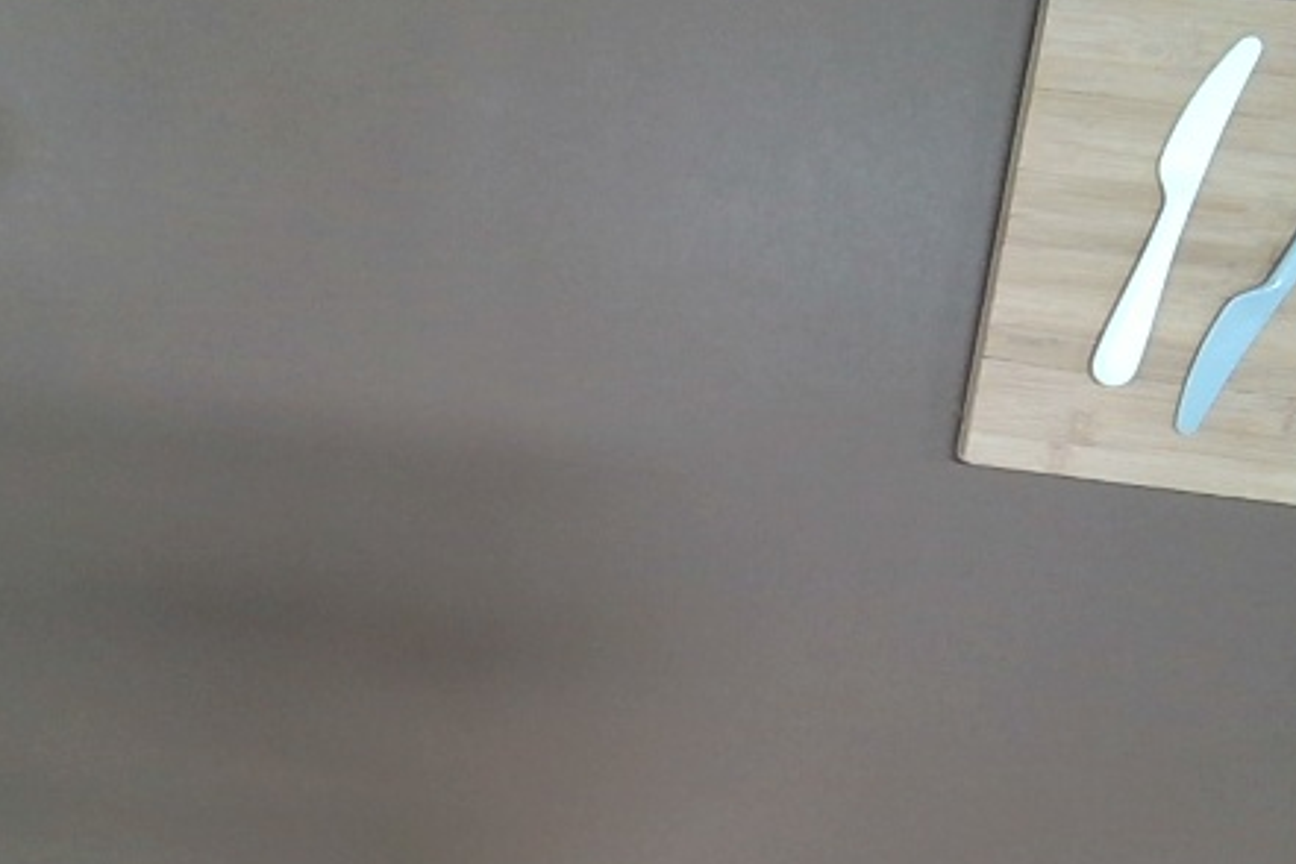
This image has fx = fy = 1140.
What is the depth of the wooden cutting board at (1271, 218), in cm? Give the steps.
True size ≈ 23.9 cm
Edges: (1242, 493), (1295, 2)
Apparent size = √((1295 - 1242)² + (493 - 2)²) = 494 px
Depth = focal length × true size / apparent size = 1140 × 23.9 / 494 = 55.2 cm
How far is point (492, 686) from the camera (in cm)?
65.1
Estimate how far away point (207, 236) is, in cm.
60.2
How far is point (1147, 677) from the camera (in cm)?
63.1
